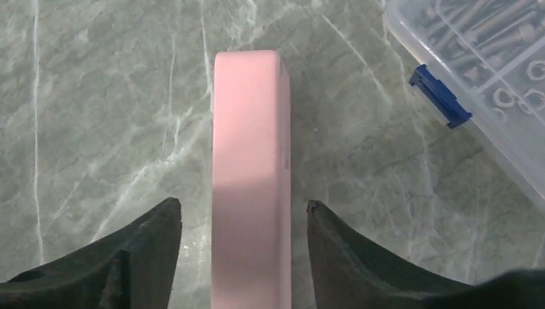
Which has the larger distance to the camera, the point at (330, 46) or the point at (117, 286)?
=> The point at (330, 46)
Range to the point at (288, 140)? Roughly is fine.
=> Approximately 177 mm
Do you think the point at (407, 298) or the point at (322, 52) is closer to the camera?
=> The point at (407, 298)
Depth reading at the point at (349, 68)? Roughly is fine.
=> Approximately 191 mm
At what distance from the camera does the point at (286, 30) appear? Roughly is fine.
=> Approximately 199 mm
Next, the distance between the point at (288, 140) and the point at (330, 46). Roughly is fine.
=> Approximately 56 mm
